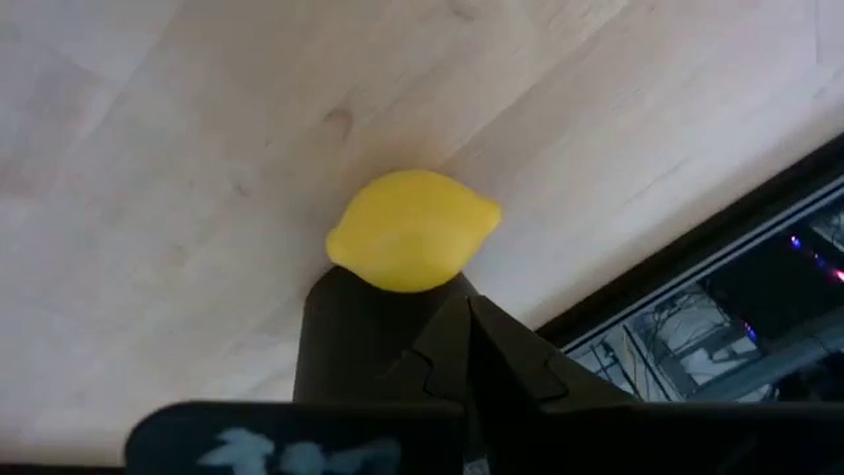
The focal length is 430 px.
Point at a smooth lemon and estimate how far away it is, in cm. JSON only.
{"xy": [412, 227], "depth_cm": 13.3}
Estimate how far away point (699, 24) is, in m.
0.152
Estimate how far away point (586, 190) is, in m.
0.200
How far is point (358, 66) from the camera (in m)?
0.128
